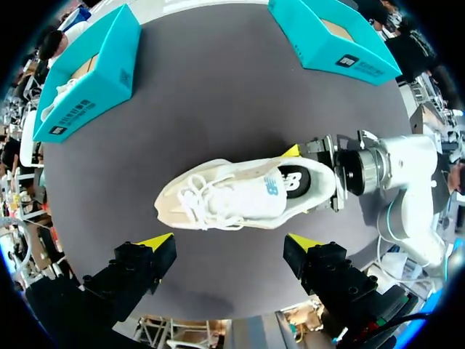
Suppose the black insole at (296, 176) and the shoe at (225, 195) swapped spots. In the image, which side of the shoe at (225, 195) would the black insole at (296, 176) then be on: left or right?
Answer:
left
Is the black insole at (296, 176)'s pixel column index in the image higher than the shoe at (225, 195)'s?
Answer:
yes
